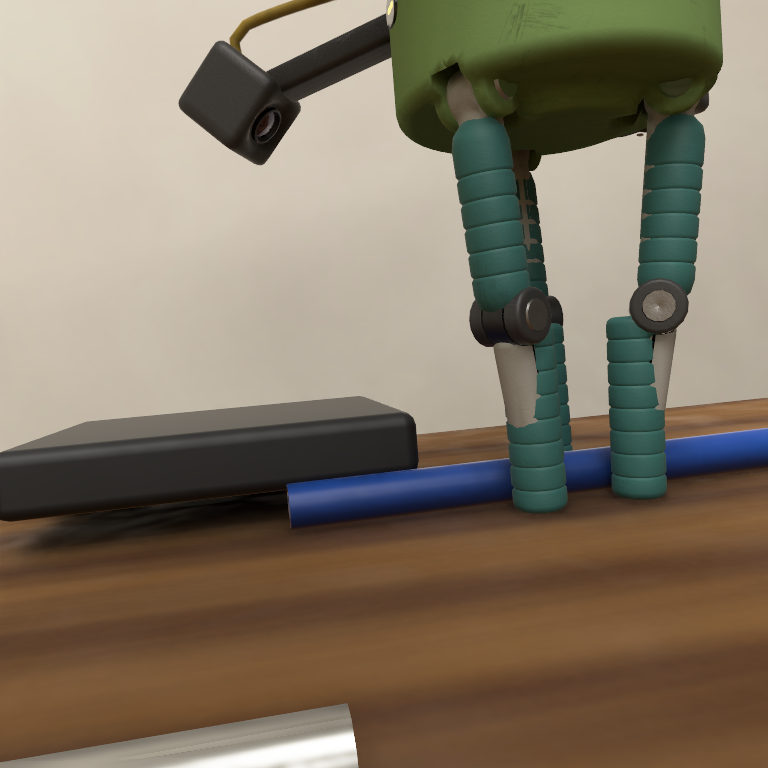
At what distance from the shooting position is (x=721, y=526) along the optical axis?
149 mm

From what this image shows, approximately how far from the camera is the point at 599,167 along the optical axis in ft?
1.731

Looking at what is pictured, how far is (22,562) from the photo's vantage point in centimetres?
16.7

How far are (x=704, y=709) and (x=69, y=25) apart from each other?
1.742 feet

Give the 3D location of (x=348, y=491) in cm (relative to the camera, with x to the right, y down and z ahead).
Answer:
(-0.9, 2.8, 17.5)

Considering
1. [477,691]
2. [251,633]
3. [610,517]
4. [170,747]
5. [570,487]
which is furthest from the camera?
[570,487]

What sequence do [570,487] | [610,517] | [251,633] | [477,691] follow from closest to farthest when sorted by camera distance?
[477,691], [251,633], [610,517], [570,487]

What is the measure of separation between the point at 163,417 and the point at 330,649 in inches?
6.16

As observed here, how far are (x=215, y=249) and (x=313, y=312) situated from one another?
8.1cm

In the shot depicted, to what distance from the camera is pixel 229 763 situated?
0.062 metres

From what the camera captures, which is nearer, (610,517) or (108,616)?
(108,616)

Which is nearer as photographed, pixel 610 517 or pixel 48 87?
pixel 610 517

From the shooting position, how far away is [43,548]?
0.179m

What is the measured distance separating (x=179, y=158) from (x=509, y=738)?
0.469 meters

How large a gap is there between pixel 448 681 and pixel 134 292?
0.433 m

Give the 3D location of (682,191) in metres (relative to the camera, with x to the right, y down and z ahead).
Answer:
(0.074, -0.047, 0.168)

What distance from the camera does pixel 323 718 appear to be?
6.6 cm

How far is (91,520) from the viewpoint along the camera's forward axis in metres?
0.208

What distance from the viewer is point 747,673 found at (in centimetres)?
8.7

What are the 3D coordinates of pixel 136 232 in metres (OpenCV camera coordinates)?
(-0.170, -0.104, 0.470)

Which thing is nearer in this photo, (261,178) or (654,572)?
(654,572)

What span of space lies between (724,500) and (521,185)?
4.15 inches

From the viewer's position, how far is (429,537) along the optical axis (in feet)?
0.523
